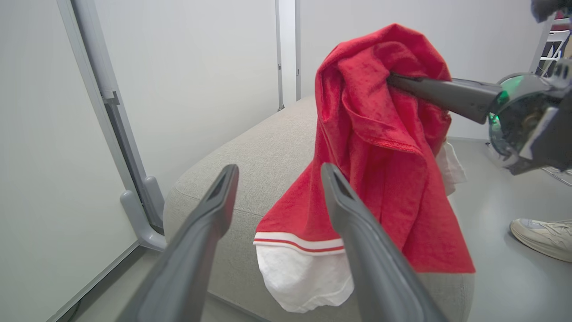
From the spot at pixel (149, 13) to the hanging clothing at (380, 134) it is 74.8 cm.
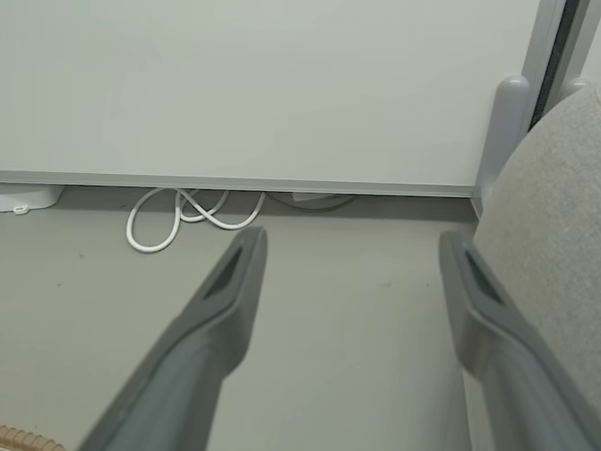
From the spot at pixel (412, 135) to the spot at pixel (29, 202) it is 60.5 cm.
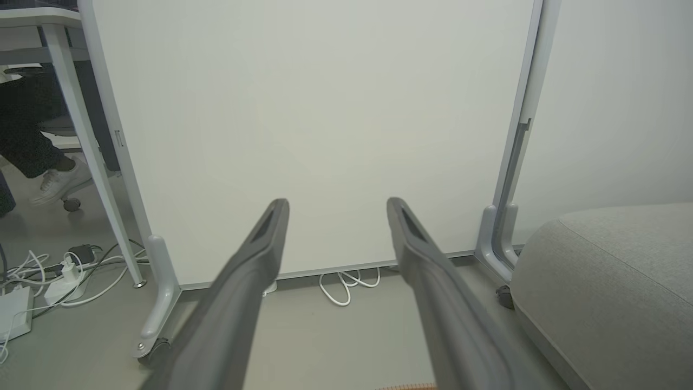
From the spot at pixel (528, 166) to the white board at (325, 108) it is 64.0 cm.
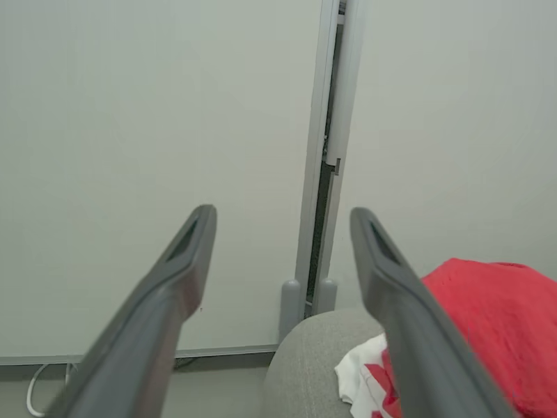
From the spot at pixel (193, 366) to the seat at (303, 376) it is 52.5 cm.
